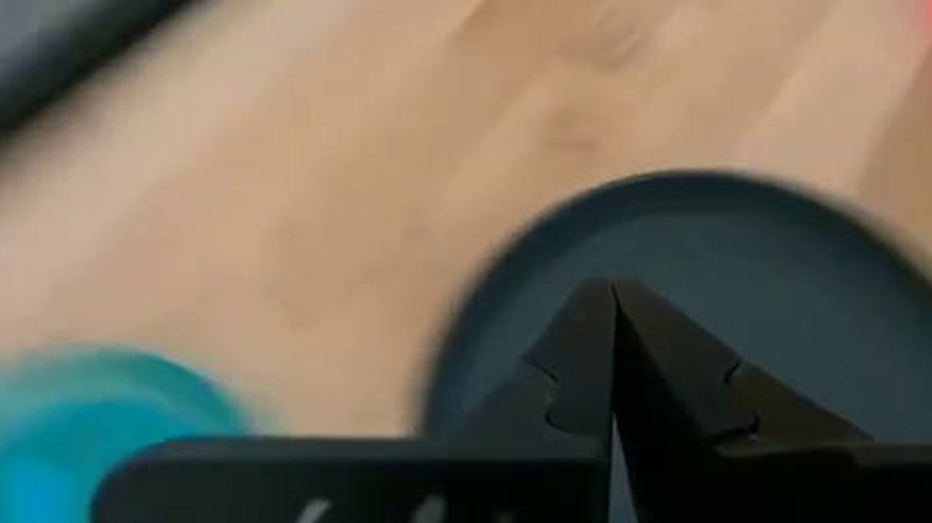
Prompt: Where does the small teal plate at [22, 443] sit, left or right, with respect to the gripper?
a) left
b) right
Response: a

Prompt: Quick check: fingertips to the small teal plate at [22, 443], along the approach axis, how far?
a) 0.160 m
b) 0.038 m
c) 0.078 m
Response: c

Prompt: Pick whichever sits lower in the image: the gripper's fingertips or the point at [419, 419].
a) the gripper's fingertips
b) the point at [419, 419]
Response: b

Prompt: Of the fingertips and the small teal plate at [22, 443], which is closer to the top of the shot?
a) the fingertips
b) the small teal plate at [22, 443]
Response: a

